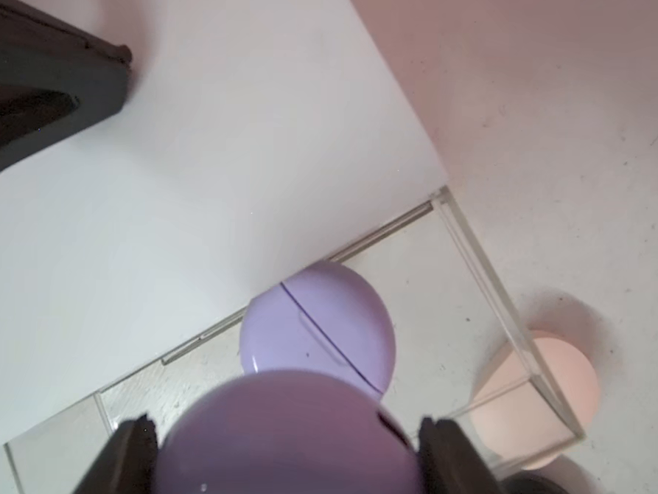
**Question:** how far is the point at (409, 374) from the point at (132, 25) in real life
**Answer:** 20.8 centimetres

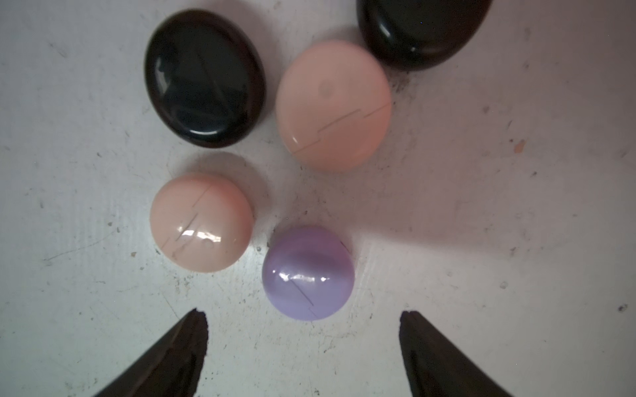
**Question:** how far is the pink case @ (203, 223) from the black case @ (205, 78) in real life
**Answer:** 5.9 centimetres

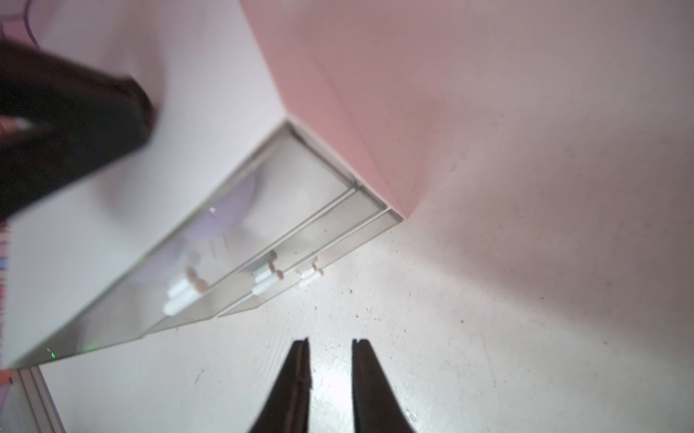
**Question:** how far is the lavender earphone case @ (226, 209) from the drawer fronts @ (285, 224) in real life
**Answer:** 3.0 centimetres

